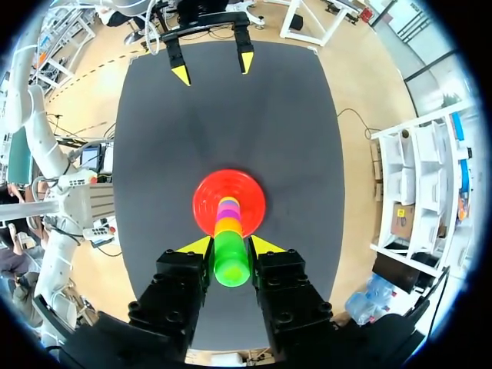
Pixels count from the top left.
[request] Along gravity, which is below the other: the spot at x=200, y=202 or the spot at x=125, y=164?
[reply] spot at x=125, y=164
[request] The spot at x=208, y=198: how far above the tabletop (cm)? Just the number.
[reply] 2.2
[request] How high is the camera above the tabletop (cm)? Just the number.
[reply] 39.0
